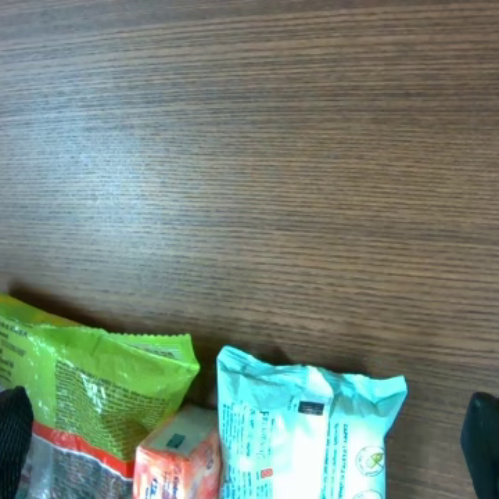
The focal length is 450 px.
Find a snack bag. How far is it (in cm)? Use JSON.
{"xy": [308, 416], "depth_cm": 18.0}
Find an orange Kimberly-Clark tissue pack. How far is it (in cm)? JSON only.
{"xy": [178, 452], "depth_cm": 18.1}
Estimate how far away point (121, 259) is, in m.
0.237
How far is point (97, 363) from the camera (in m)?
0.204
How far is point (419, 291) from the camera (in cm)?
19.7
